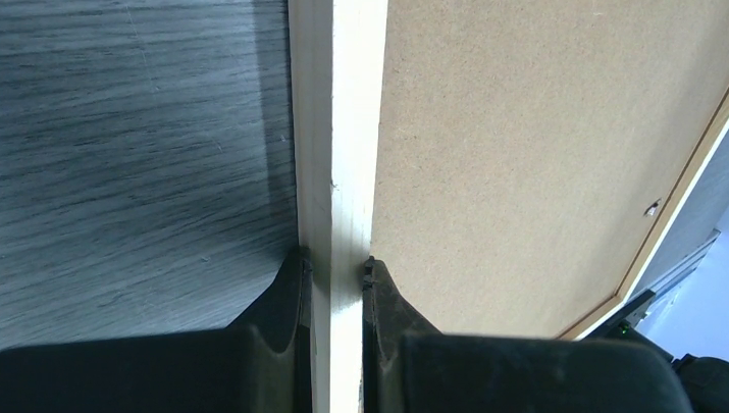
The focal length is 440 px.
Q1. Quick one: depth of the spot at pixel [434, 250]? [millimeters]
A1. 192 millimeters.

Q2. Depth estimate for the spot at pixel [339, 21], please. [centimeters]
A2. 10.0 centimeters.

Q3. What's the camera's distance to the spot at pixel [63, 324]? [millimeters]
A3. 112 millimeters.

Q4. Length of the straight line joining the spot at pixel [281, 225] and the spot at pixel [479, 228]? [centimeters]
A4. 10.4 centimeters.

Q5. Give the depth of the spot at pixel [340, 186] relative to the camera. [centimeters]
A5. 12.1 centimeters.

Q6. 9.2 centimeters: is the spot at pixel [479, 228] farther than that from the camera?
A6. Yes.

